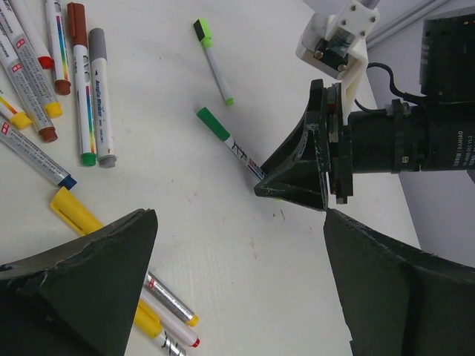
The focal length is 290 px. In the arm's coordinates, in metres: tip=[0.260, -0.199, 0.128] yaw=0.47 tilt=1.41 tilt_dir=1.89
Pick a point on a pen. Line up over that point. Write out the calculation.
Pen: pixel (76, 11)
Going straight down, the gripper lands at: (139, 251)
Error right in the picture ≈ -0.094 m
Error up in the picture ≈ 0.175 m
Picture right, in the arm's axes = (cos(yaw), sin(yaw)) = (cos(0.47), sin(0.47)) = (0.892, 0.453)
Picture up, in the arm's axes = (-sin(yaw), cos(yaw)) = (-0.453, 0.892)
Move = error right · picture right + error up · picture up = -0.094 · (0.892, 0.453) + 0.175 · (-0.453, 0.892) = (-0.163, 0.114) m
Target = tip + move = (0.260, -0.199) + (-0.163, 0.114) = (0.097, -0.085) m
Distance to move = √((-0.163)² + 0.114²) = 0.199 m
Lined up to begin with (within 0.02 m)? 0.199 ≥ 0.02, so no
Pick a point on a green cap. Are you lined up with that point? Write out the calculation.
Green cap: pixel (203, 114)
Going straight down, the gripper lands at: (139, 251)
Error right in the picture ≈ 0.039 m
Error up in the picture ≈ 0.147 m
Picture right, in the arm's axes = (cos(yaw), sin(yaw)) = (cos(0.47), sin(0.47)) = (0.892, 0.453)
Picture up, in the arm's axes = (-sin(yaw), cos(yaw)) = (-0.453, 0.892)
Move = error right · picture right + error up · picture up = 0.039 · (0.892, 0.453) + 0.147 · (-0.453, 0.892) = (-0.032, 0.149) m
Target = tip + move = (0.260, -0.199) + (-0.032, 0.149) = (0.228, -0.050) m
Distance to move = √((-0.032)² + 0.149²) = 0.152 m
Lined up (within 0.02 m)? 0.152 ≥ 0.02, so no
